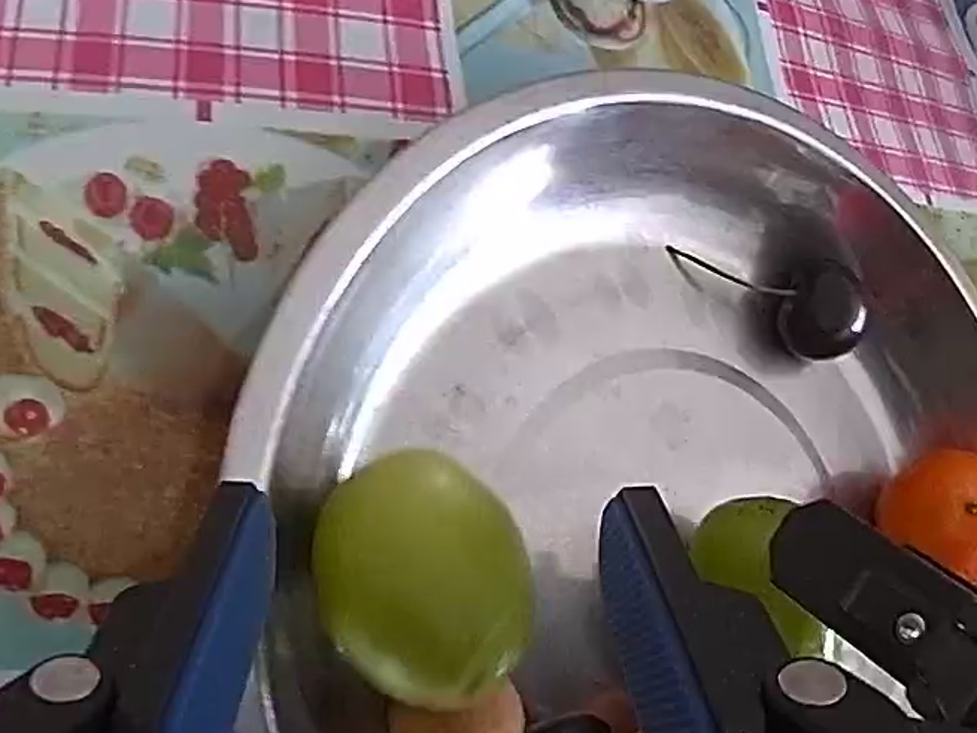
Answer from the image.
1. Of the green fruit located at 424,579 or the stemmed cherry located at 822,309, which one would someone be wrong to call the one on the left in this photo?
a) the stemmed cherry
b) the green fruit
a)
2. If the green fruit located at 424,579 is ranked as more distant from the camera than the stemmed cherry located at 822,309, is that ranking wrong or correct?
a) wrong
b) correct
a)
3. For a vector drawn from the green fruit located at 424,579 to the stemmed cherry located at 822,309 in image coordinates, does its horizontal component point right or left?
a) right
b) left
a)
